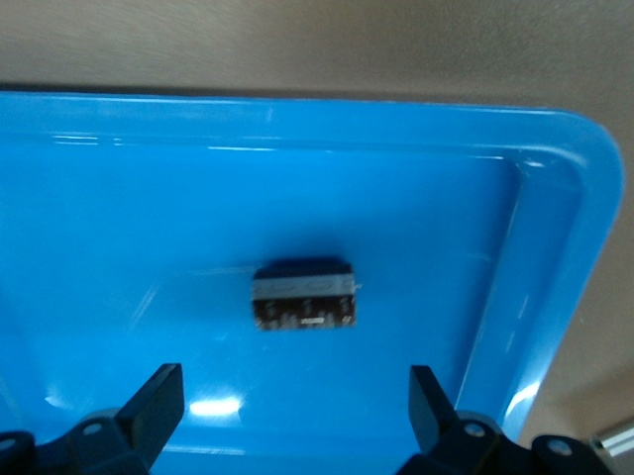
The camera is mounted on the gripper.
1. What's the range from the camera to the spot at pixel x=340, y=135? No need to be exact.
13 cm, roughly.
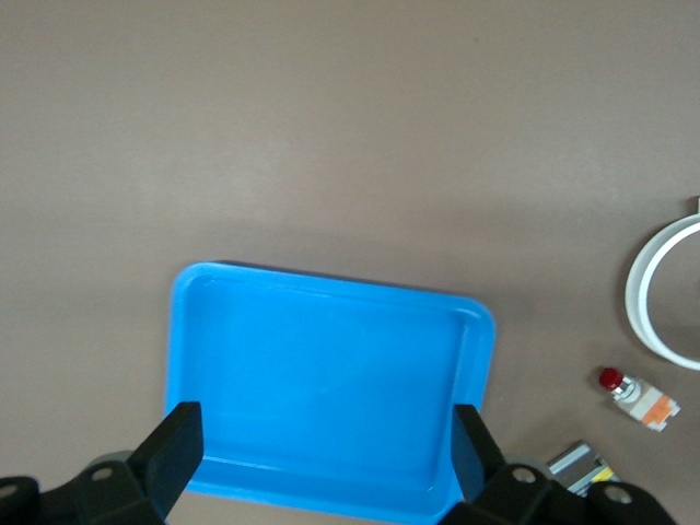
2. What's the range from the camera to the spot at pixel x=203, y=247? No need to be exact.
45 cm, roughly.
